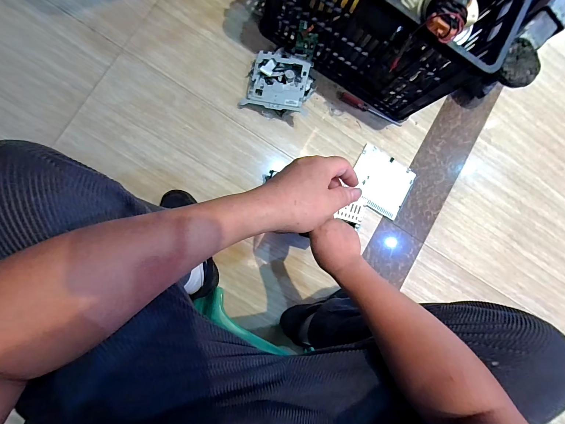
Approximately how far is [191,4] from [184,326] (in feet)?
2.666

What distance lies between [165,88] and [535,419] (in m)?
0.905

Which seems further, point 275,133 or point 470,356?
point 275,133

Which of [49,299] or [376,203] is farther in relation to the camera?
[376,203]

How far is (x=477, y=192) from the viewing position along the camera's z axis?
32.82 inches

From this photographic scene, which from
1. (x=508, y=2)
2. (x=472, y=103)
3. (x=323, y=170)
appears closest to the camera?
(x=323, y=170)

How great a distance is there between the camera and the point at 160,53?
0.692m

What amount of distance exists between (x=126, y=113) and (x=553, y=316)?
1.437 metres

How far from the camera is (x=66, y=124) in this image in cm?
65.8

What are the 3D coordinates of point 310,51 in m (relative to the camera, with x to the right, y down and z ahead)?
(0.071, -0.409, 0.678)

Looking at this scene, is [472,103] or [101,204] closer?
[101,204]

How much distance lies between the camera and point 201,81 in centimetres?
70.3

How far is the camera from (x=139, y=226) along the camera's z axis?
0.211 meters

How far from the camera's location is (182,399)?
0.903 ft

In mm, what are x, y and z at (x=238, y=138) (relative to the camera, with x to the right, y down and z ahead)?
(-118, -195, 710)

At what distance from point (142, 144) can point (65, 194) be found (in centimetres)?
49.2

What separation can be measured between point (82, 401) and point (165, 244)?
0.638ft

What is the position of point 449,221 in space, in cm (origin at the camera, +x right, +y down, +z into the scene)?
(50.6, 2.9, 80.8)

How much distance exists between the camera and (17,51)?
65.6 cm

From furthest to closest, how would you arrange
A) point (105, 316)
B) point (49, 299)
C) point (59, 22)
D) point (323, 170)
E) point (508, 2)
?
point (59, 22) > point (508, 2) > point (323, 170) > point (105, 316) > point (49, 299)

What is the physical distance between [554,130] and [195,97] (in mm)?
1157

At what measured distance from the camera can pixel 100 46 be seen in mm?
676

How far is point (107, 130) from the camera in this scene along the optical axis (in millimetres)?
671
